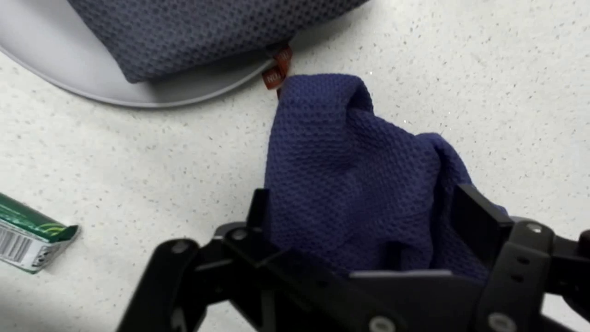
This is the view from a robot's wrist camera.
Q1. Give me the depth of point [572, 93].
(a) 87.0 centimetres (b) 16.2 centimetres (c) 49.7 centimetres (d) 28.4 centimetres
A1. (d) 28.4 centimetres

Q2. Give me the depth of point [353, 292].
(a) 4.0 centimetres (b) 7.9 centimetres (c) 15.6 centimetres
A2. (b) 7.9 centimetres

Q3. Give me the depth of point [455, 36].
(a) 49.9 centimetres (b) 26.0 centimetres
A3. (b) 26.0 centimetres

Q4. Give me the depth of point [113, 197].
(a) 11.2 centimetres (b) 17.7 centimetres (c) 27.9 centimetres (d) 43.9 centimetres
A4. (c) 27.9 centimetres

